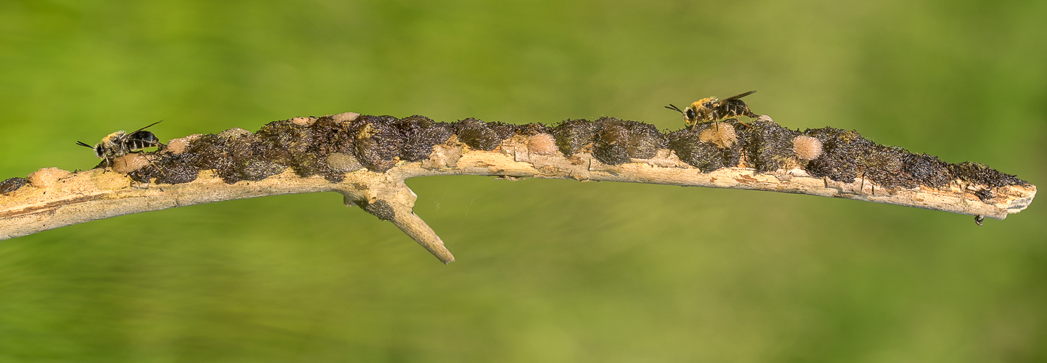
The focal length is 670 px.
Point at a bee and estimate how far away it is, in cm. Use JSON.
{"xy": [715, 110], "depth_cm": 9.6}
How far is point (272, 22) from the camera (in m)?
0.13
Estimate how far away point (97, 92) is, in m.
0.12
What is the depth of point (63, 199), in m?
0.09
